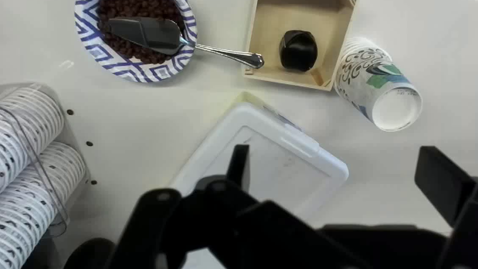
For someone standing in front of the camera and facing it, is the bowl at 128,69 to their left or right? -> right
To get the bowl at 128,69 more centred, should the arm rotate the camera a bit right? -> no
